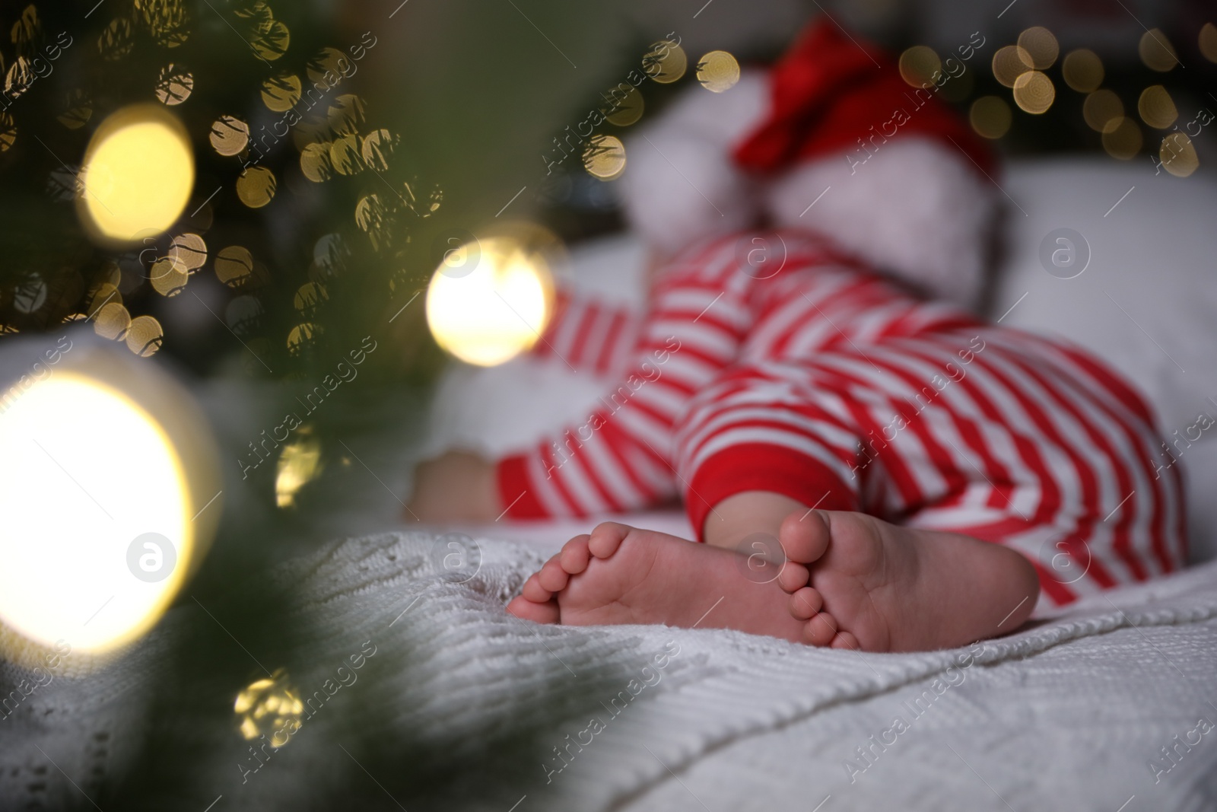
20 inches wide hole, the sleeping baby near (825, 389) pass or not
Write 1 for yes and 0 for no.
1
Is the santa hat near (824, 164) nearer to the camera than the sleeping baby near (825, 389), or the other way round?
the sleeping baby
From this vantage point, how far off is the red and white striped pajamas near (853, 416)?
45.0 centimetres
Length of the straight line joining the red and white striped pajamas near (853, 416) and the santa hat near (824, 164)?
27.4 centimetres
